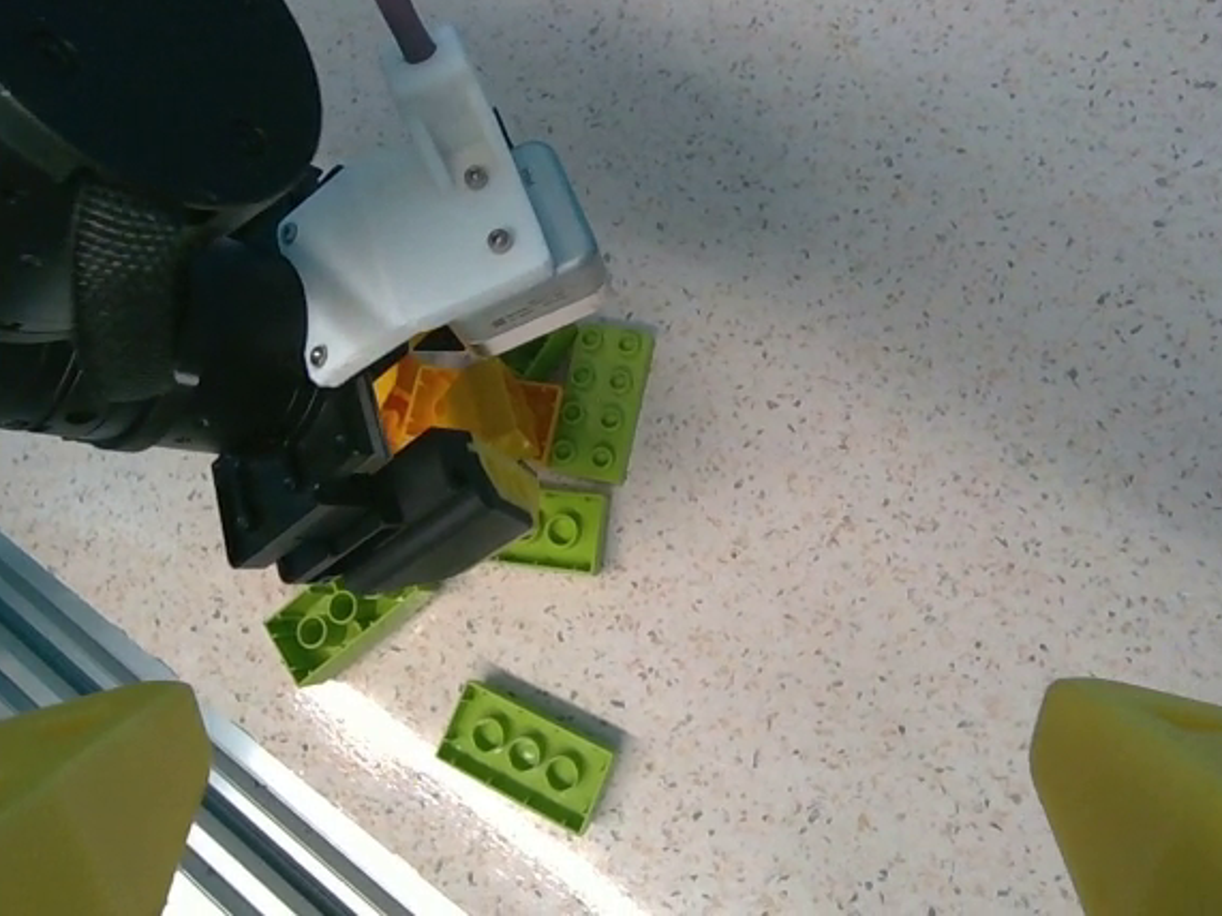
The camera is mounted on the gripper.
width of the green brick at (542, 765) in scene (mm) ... 31
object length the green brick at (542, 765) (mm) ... 64
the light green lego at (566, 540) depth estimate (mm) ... 332
